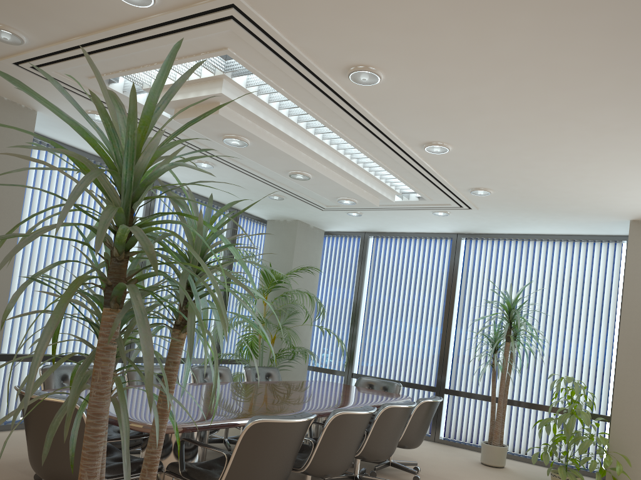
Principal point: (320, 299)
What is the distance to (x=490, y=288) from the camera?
7.84 meters

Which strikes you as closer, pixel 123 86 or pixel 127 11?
pixel 127 11

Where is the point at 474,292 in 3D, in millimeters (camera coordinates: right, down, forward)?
(2210, -84, 7940)

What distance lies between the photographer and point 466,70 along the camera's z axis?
327cm

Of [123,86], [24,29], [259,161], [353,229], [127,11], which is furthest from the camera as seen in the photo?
[353,229]

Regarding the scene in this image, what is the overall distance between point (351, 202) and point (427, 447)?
3568mm

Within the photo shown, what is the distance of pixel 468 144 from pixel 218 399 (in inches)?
141

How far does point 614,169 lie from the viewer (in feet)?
15.1

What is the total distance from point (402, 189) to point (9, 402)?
4751 millimetres

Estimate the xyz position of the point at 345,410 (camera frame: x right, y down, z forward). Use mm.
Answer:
(183, 813, 3988)

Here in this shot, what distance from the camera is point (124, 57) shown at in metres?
3.64

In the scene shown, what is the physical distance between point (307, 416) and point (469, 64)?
235 centimetres

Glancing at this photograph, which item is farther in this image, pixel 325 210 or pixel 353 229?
pixel 353 229

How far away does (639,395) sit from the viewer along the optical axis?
5.92 m

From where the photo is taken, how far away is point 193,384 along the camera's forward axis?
5.23 m

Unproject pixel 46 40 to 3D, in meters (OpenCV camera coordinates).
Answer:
(-1.76, -1.66, 3.55)

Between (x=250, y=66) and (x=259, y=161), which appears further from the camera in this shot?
(x=259, y=161)

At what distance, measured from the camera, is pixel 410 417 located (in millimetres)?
5430

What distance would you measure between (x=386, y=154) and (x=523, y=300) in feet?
12.2

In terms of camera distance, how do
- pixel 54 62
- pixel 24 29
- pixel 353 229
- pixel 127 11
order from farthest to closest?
pixel 353 229 > pixel 54 62 > pixel 24 29 > pixel 127 11

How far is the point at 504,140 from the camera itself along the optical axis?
4.27 metres

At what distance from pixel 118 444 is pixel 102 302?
125 inches

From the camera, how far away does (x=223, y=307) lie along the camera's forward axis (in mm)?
1133
